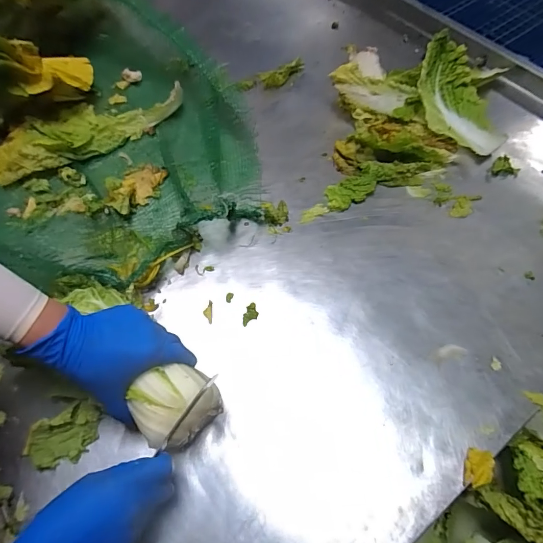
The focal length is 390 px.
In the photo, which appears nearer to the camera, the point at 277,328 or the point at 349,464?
the point at 349,464

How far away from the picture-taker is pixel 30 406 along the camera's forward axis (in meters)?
0.49

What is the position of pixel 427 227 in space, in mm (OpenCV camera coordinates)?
(245, -69, 610)

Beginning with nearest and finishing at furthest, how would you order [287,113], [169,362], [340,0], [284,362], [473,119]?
[169,362] < [284,362] < [473,119] < [287,113] < [340,0]

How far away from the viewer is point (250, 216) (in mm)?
627

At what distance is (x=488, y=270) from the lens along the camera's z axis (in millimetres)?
570

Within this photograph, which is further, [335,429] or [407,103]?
[407,103]

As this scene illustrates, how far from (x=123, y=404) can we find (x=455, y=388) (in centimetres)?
40.1

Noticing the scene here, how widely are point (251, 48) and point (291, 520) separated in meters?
0.90

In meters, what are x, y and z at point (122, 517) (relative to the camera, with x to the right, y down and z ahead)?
(-0.134, 0.222, 0.351)

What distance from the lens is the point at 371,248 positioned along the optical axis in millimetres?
601

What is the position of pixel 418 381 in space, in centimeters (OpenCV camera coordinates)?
(18.9, 14.2, 50.1)

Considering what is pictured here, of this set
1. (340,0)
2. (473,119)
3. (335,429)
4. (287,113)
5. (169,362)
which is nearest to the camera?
(169,362)

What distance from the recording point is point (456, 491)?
1.433ft

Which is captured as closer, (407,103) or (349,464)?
(349,464)

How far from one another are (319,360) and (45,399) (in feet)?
1.18

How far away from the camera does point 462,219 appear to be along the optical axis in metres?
0.61

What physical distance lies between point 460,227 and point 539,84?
1.204 feet

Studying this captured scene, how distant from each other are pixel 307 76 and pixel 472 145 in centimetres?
35.4

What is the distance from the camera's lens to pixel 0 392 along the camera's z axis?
0.50 m

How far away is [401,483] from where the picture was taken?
0.45 metres

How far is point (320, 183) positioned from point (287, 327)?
26.3cm

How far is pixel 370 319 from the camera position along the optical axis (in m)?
0.55
